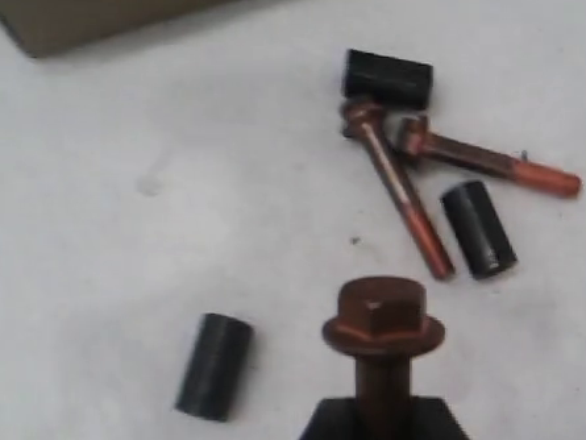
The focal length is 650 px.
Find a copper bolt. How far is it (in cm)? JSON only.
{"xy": [416, 140], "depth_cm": 26.7}
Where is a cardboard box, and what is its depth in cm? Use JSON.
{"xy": [50, 17], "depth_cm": 24.7}
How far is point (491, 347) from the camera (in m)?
0.259
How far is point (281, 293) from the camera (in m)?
0.252
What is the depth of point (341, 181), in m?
0.270
